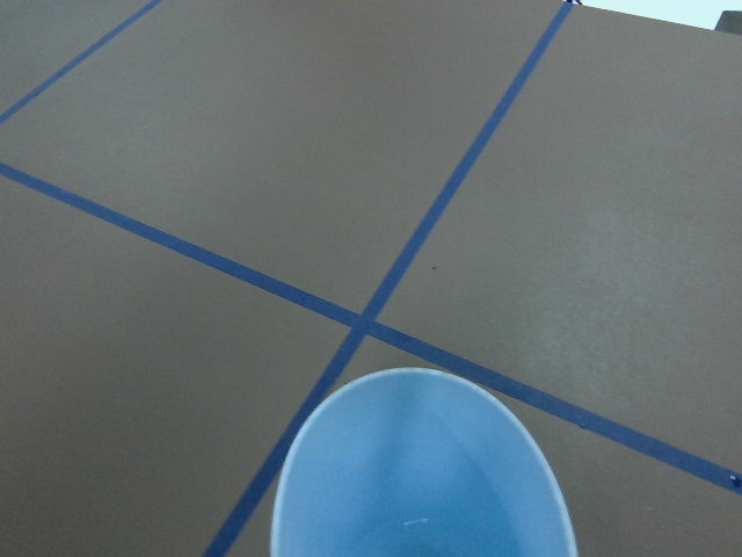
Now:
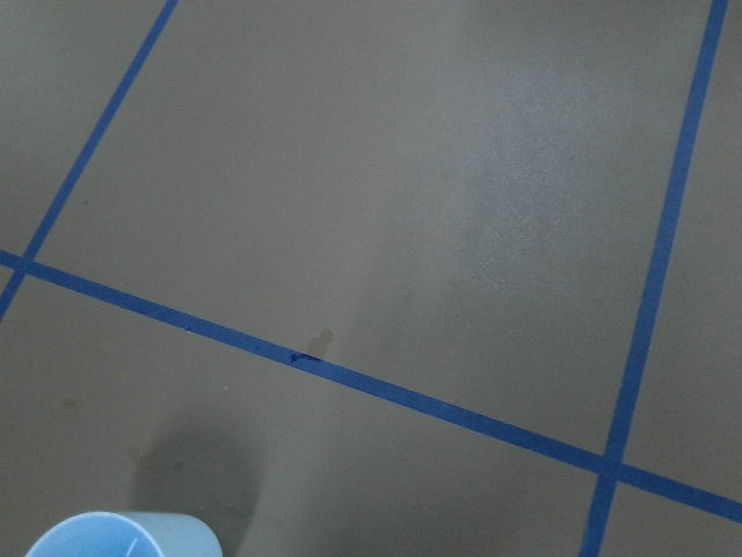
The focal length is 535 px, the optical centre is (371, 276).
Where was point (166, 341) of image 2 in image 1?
[558, 438]
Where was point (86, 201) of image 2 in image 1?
[434, 267]
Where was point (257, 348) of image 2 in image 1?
[685, 463]
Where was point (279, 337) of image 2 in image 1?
[711, 452]
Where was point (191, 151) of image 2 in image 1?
[552, 234]
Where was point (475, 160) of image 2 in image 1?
out of view
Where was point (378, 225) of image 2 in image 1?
out of view
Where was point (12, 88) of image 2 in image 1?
[340, 153]
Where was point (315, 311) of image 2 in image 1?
out of view
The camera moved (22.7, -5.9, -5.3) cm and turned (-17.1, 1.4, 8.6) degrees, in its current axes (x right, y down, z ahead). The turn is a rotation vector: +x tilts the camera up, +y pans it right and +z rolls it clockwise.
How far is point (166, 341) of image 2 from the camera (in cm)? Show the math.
In image 1: (558, 438)
Lens distortion: small
Corrected for the turn = (558, 438) rotated by (17.1, -1.4, -8.6) degrees = (546, 246)
Disparity in x = 546 - 166 = 380 px
Pixels from centre = 546 - 371 = 175 px
Depth = (focal length × move right - pixels from centre × move ahead) / disparity = (535 × 22.7 - 175 × (-5.3)) / 380 = (12144.5 - (-927.5)) / 380 = 13072 / 380 = 34.4 cm
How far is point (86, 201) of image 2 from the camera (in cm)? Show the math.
In image 1: (434, 267)
Lens distortion: small
Corrected for the turn = (434, 267) rotated by (17.1, -1.4, -8.6) degrees = (409, 93)
Disparity in x = 409 - 86 = 323 px
Pixels from centre = 409 - 371 = 38 px
Depth = (focal length × move right - pixels from centre × move ahead) / disparity = (535 × 22.7 - 38 × (-5.3)) / 323 = (12144.5 - (-201.4)) / 323 = 12345.9 / 323 = 38.2 cm
